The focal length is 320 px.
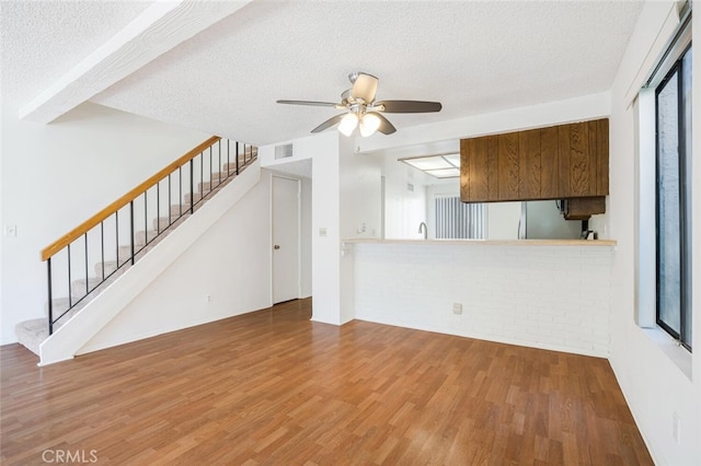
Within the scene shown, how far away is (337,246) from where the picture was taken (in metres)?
4.33

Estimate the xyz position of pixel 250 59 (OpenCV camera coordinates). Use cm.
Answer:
(-76, -132, 246)

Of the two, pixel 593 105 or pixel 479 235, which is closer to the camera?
pixel 593 105

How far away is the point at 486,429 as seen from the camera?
6.70 feet

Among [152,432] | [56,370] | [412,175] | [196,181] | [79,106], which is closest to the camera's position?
[152,432]

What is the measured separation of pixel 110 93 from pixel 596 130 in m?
4.65

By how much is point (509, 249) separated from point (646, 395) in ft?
6.17

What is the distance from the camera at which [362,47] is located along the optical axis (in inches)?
90.0

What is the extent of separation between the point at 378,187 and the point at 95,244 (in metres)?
3.99

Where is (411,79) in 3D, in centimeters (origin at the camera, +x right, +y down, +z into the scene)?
(52, -132, 278)

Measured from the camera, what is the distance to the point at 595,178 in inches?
122

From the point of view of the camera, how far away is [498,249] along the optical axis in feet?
12.1

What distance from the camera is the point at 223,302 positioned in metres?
4.72

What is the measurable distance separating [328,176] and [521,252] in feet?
8.31

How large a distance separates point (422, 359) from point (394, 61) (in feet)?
8.77

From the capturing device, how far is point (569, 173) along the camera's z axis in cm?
322

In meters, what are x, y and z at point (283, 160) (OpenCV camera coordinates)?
(-1.01, -1.09, 4.86)

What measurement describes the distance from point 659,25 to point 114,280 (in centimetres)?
490

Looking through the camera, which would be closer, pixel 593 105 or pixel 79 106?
pixel 593 105

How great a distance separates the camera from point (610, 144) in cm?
300

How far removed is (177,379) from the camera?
2.75 m

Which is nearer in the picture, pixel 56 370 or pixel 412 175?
pixel 56 370

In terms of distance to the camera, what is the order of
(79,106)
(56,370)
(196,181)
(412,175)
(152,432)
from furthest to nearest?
(412,175), (196,181), (79,106), (56,370), (152,432)
